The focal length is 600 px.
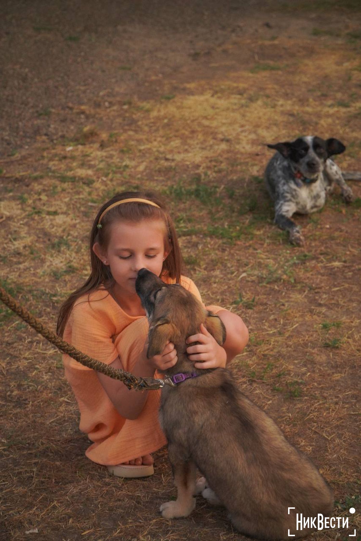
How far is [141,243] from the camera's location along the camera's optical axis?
3.67m

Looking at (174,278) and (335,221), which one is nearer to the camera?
(174,278)

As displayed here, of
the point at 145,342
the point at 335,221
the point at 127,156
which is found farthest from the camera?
the point at 127,156

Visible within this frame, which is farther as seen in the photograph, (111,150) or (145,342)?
(111,150)

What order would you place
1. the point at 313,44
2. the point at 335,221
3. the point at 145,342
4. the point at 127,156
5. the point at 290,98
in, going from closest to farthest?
1. the point at 145,342
2. the point at 335,221
3. the point at 127,156
4. the point at 290,98
5. the point at 313,44

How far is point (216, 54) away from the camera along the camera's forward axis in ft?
45.2

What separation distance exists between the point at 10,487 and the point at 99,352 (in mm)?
991

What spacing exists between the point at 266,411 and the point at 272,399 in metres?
0.18

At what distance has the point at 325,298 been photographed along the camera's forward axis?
5.74 m

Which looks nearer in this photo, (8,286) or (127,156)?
(8,286)

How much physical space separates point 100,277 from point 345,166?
18.5ft

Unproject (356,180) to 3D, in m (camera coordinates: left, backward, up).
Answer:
(-2.43, -8.25, 1.24)

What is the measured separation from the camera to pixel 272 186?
25.6 feet

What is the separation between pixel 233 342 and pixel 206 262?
2.65 metres

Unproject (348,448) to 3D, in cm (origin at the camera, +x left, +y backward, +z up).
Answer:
(-110, -393, -117)

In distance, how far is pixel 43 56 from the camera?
13305 mm

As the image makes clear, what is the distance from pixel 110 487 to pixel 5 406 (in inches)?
47.9

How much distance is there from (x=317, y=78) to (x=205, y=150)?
13.7 feet

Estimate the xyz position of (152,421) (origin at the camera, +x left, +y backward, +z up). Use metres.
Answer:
(0.18, -3.86, -0.98)

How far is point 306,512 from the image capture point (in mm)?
3023

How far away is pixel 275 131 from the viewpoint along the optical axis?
9609 millimetres

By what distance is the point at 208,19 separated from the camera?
1688 centimetres

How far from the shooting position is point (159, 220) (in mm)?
3822
